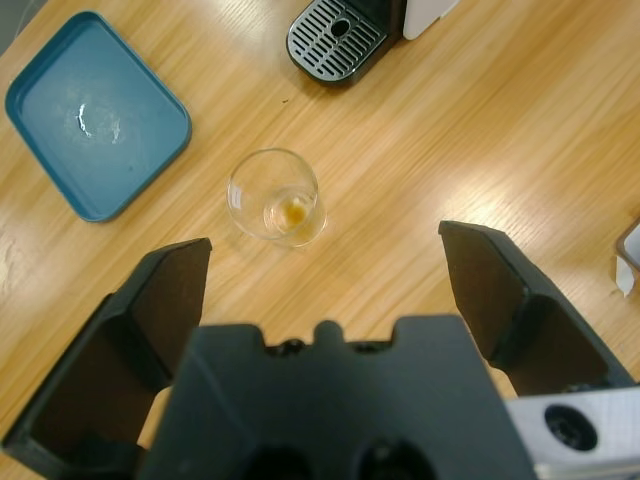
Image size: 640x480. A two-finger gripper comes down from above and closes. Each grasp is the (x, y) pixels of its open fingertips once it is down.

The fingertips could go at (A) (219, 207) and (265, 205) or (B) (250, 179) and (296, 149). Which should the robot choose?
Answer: A

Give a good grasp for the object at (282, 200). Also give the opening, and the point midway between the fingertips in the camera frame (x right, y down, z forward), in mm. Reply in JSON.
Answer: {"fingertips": [[277, 249], [315, 166]], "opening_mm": 89, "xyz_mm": [-30, -50, 291]}

